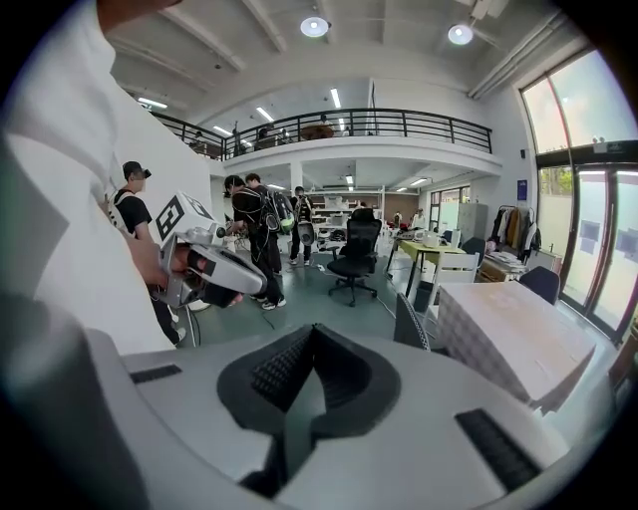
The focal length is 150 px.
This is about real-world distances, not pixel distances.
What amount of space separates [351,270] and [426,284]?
956 millimetres

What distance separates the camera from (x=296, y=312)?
5.547 ft

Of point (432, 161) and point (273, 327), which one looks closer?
point (273, 327)

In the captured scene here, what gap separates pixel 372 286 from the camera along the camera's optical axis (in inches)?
87.29

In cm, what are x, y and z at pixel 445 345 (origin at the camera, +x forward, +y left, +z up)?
(55.0, -63.4, -46.0)

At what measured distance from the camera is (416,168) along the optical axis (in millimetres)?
3717

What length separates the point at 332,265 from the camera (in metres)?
1.911

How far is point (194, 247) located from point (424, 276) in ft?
10.397

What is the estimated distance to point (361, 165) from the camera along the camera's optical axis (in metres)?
3.937

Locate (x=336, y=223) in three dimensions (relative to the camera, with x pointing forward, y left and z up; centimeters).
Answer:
(370.5, -45.9, 73.7)

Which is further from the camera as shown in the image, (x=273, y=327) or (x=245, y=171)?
(x=245, y=171)

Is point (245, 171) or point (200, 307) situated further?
point (245, 171)

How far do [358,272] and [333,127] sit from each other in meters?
3.966

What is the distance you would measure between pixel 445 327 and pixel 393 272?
2239 millimetres

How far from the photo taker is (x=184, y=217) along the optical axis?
0.148 metres

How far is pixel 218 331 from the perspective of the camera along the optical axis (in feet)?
4.330

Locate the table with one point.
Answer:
[523, 335]

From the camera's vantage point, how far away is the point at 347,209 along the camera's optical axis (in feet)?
11.541
